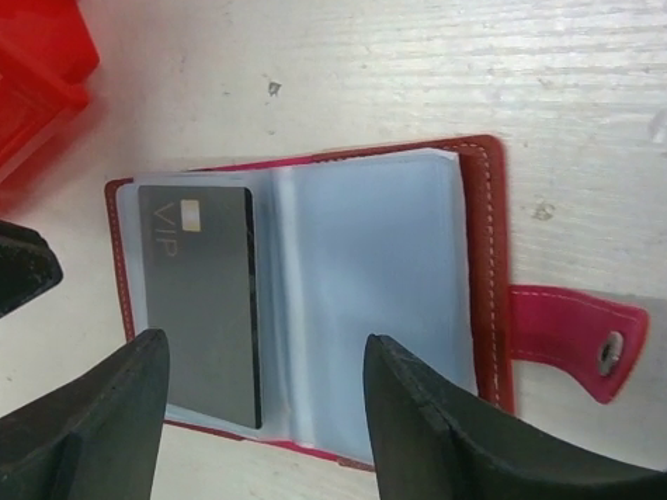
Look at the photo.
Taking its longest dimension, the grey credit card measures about 0.084 meters.
